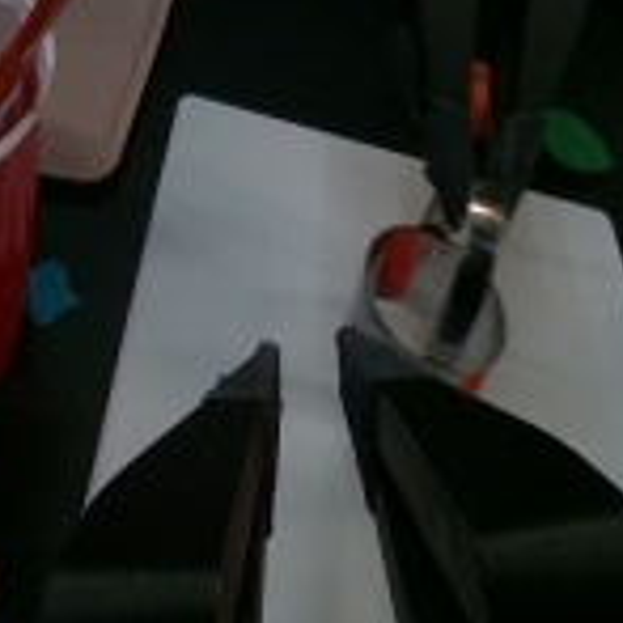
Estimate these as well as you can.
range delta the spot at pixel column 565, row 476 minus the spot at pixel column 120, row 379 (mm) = -200
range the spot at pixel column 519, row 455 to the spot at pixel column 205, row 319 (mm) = 233
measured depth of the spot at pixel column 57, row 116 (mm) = 348
